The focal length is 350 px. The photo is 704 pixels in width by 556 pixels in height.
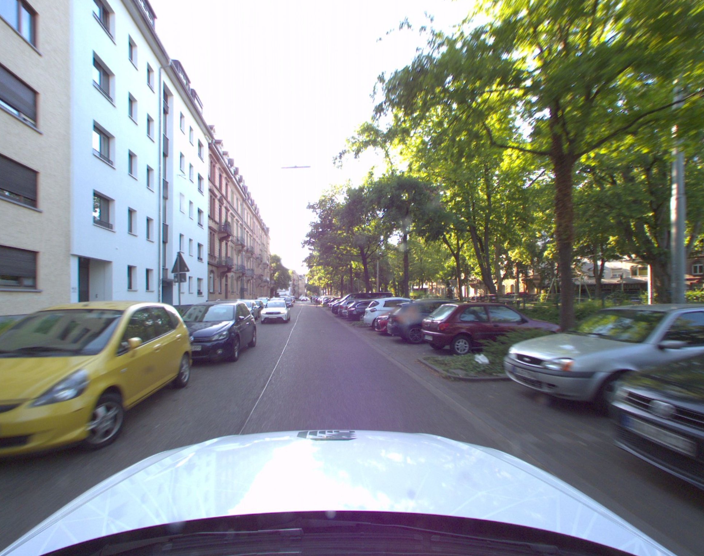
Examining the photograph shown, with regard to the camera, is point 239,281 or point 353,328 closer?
point 353,328

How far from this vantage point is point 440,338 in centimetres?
949

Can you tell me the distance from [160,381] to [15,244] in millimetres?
9948

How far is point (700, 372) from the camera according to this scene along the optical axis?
3151 millimetres

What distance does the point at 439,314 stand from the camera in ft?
33.2

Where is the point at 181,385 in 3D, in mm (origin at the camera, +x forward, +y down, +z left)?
(5788, 1825, 2958)

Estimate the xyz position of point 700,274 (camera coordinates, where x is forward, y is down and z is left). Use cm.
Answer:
(5083, -34, -4536)

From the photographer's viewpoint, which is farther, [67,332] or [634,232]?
[634,232]

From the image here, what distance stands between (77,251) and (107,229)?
2.92 m

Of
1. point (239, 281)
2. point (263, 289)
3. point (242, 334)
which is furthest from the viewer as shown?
point (263, 289)

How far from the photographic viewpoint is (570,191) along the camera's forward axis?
8.23 m

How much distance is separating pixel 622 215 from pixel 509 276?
187ft

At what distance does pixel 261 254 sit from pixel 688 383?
7305 cm

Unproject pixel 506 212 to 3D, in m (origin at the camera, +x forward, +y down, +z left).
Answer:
(21.55, -3.71, -8.80)

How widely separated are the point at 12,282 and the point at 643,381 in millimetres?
15159

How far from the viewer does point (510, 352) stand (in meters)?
5.97

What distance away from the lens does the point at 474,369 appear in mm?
7367

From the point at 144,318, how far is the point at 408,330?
875cm

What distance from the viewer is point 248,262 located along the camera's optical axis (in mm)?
55801

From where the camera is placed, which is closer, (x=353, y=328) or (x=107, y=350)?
(x=107, y=350)

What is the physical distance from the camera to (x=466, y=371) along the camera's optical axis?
6876mm

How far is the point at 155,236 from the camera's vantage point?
20.7 m

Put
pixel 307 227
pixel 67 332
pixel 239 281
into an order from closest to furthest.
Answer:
pixel 67 332 → pixel 307 227 → pixel 239 281
